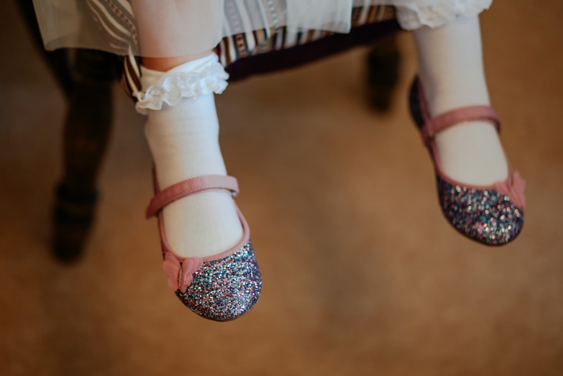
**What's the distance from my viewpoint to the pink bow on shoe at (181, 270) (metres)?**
0.531m

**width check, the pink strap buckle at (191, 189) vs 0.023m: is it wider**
No

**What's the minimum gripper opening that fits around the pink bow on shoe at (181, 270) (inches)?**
1.1in

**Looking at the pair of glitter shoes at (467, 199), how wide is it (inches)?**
2.1in

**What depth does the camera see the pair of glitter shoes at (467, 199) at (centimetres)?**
56.9cm

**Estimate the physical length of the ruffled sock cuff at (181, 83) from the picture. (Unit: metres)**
0.060m

